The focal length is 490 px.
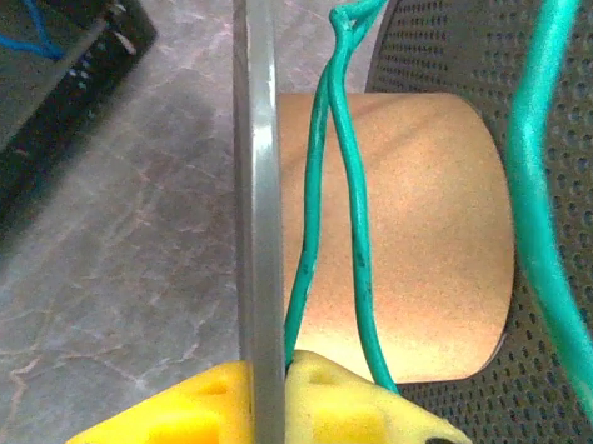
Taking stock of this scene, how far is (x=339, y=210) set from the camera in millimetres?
110

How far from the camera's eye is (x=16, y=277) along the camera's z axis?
0.700 ft

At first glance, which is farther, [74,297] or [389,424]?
[74,297]

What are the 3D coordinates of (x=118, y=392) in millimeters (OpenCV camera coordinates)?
(-84, 80, 228)

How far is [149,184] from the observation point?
0.24 m

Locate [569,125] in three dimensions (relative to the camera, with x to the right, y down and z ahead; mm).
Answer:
(52, -18, 95)

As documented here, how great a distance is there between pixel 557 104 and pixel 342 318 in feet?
0.20

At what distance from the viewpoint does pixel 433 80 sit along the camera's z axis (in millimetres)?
152

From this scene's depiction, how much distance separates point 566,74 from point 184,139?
18.3 cm

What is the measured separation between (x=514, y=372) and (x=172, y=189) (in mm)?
175

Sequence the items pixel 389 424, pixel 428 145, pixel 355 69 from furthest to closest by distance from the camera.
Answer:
pixel 355 69
pixel 428 145
pixel 389 424

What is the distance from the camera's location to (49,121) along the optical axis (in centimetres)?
18.4

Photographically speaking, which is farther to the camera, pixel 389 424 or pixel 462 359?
pixel 462 359

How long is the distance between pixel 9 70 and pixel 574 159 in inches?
8.83

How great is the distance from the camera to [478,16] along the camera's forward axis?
0.420ft

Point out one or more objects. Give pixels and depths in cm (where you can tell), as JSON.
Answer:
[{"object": "cardboard core", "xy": [414, 250], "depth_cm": 11.2}, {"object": "green cable", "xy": [524, 163]}]

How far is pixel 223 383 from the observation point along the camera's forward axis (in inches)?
3.18

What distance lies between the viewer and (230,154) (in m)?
0.25
